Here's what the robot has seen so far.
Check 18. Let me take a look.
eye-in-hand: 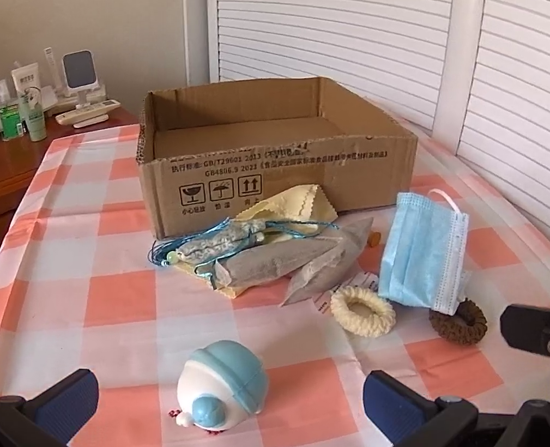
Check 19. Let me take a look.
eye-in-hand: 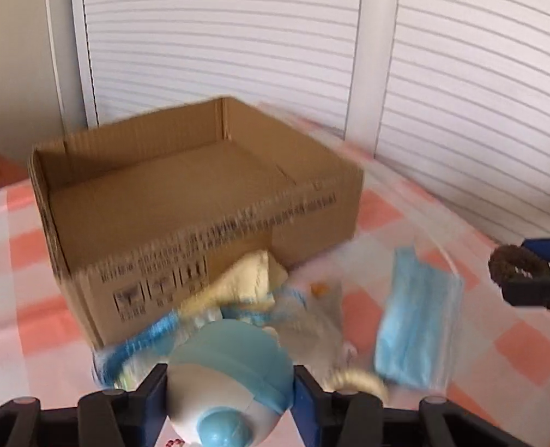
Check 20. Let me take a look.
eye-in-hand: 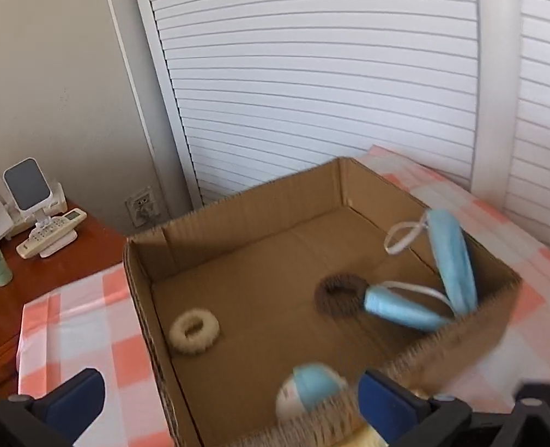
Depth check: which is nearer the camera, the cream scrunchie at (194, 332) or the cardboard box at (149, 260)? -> cream scrunchie
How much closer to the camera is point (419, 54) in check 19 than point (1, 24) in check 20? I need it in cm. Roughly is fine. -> 15
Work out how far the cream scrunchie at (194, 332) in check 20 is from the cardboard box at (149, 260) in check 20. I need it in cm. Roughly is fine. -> 10
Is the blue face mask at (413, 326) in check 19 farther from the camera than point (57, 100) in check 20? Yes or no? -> no
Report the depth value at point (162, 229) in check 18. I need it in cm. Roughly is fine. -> 34
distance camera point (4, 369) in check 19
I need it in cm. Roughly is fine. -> 24
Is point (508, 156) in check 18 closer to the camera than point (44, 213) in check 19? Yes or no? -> no
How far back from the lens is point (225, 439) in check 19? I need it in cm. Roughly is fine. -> 11
